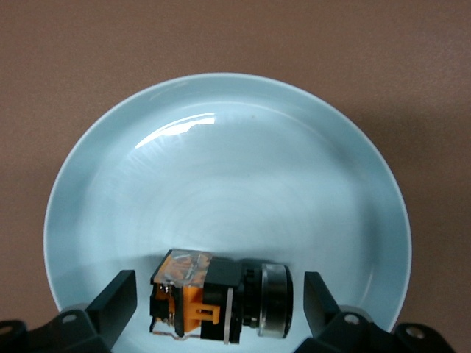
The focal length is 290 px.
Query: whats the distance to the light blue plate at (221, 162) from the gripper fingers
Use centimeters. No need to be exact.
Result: ~7cm
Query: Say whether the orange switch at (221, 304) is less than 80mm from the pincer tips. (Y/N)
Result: Y
